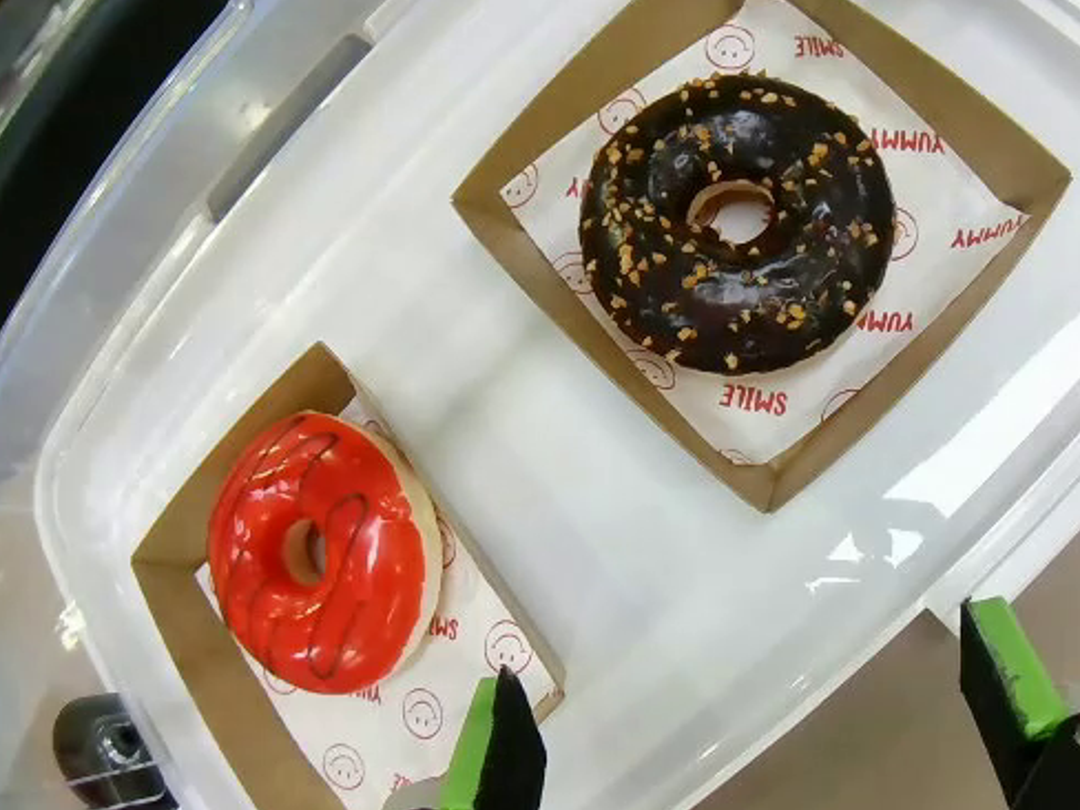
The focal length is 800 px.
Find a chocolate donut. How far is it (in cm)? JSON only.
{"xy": [722, 306], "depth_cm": 21.6}
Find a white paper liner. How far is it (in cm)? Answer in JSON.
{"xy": [954, 224], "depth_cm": 23.7}
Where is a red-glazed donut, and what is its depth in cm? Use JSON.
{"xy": [335, 634], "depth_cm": 23.5}
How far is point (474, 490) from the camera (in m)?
0.262
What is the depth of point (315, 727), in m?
0.263
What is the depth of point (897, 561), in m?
0.227
